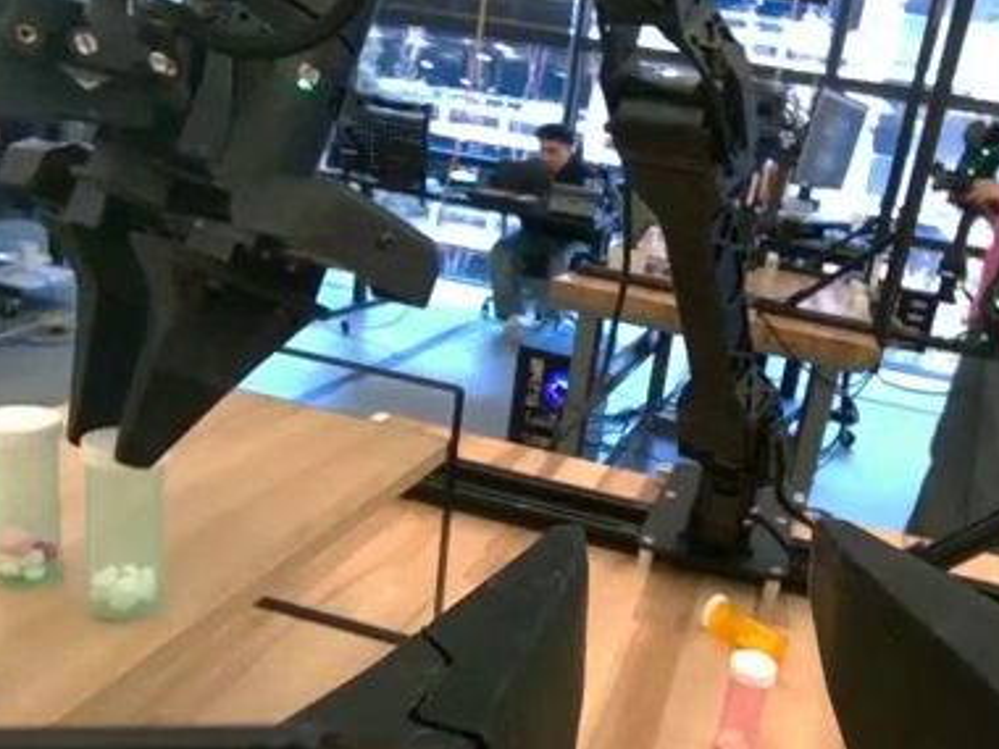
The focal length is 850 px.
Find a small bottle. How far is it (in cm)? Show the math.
Position in the image: (17, 432)
Endpoints: (17, 408), (17, 587)
Apparent span = 587 - 408 = 179 px
Physical span ≈ 6.6 cm
Depth = focal length · physical span / apparent span = 850 · 6.6 / 179 = 31.3 cm
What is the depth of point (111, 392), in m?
0.292
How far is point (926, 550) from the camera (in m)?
0.711
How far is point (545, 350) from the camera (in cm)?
280.2
